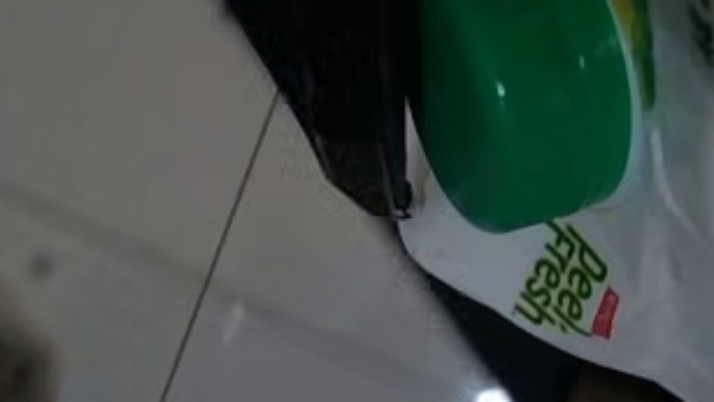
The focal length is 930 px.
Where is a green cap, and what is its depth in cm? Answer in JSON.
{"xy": [526, 91], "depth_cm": 7.3}
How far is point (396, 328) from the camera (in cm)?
74.1
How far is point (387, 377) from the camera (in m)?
0.75
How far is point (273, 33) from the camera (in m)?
0.08
